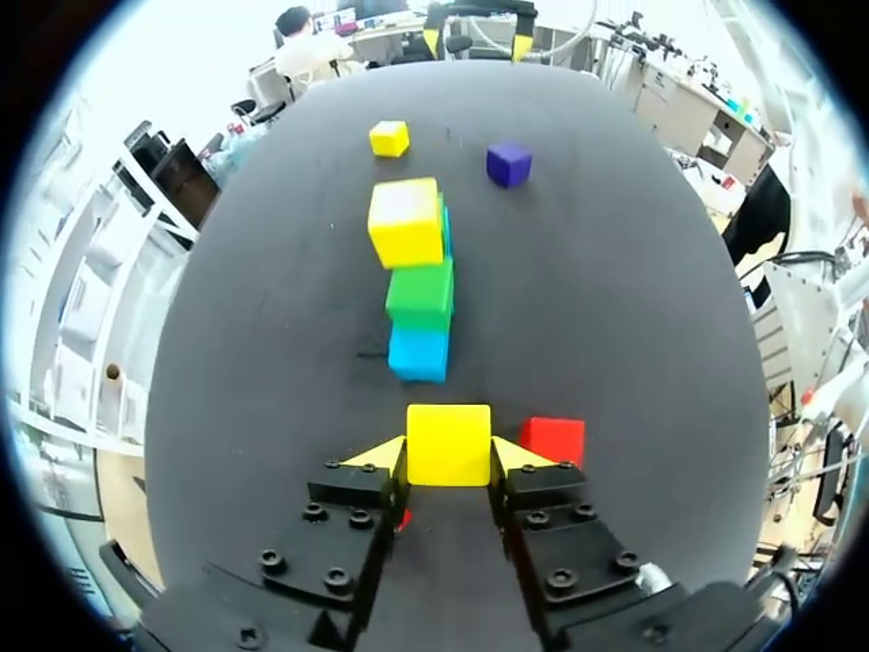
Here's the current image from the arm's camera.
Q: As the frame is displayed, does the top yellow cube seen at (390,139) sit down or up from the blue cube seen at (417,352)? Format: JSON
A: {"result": "up"}
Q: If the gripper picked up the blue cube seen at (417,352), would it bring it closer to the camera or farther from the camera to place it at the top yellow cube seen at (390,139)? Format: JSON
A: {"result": "farther"}
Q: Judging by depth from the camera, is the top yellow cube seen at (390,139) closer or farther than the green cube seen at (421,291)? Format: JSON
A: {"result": "farther"}
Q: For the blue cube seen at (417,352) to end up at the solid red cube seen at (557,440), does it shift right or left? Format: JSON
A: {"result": "right"}
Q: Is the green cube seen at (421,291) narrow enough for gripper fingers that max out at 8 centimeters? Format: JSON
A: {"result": true}
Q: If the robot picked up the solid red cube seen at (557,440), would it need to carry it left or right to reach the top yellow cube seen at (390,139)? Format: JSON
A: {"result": "left"}
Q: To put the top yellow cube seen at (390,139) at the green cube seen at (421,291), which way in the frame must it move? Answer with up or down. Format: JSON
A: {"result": "down"}
